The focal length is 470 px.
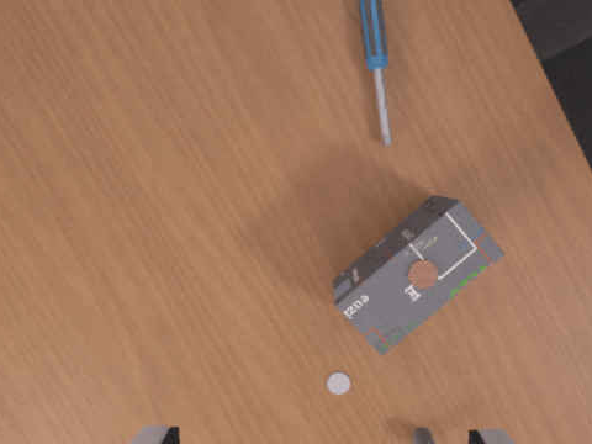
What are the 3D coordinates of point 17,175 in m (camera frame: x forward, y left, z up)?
(0.454, 0.261, 0.044)

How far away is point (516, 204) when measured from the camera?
43.4 cm

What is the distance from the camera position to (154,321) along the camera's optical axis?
46.3 centimetres

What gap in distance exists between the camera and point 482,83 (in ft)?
1.39

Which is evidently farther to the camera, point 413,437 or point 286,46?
point 413,437

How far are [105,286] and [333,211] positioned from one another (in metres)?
0.23

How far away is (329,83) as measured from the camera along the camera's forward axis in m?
0.43

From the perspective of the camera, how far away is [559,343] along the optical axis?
17.57 inches

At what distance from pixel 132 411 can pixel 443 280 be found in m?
0.33

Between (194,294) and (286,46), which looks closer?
(286,46)

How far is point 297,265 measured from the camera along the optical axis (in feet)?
1.48

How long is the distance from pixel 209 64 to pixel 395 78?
0.17 m

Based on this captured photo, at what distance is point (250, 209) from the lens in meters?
0.45

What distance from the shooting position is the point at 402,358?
0.46 meters

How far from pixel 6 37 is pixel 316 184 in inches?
12.28

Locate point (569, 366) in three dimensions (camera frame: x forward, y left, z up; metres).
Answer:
(0.448, -0.269, -0.142)
